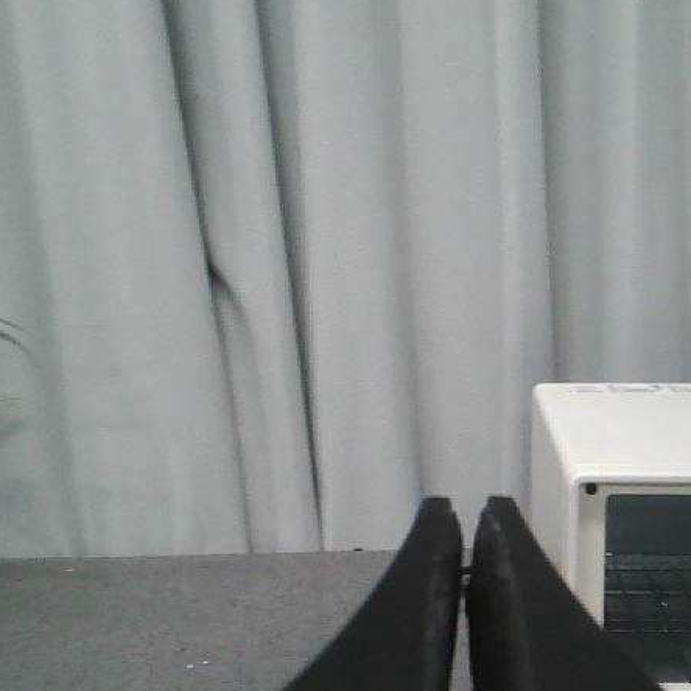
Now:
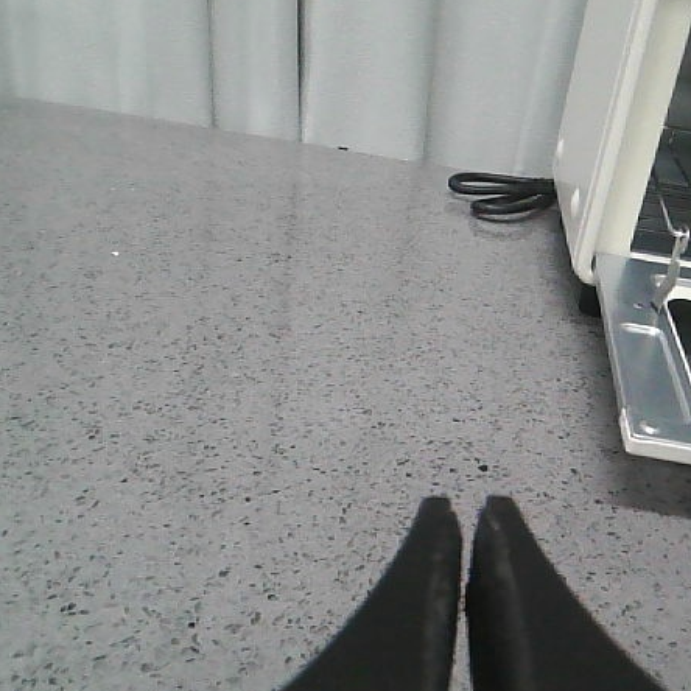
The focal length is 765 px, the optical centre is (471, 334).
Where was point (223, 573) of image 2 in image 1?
out of view
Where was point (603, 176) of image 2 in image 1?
hidden
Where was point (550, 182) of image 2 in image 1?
hidden
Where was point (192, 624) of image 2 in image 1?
out of view
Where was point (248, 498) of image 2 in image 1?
out of view
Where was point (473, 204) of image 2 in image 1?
hidden
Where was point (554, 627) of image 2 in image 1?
on the gripper
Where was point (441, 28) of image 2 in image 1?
[424, 444]
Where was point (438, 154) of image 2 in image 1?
hidden
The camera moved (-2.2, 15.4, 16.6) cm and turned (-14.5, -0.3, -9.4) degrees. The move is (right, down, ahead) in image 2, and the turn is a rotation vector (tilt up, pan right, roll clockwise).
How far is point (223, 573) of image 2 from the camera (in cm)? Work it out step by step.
Match in image 1: out of view, so can't triangulate
Depth ≈ 23.5 cm
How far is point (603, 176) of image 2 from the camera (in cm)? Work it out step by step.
Match in image 1: hidden, so can't triangulate
Depth ≈ 38.4 cm
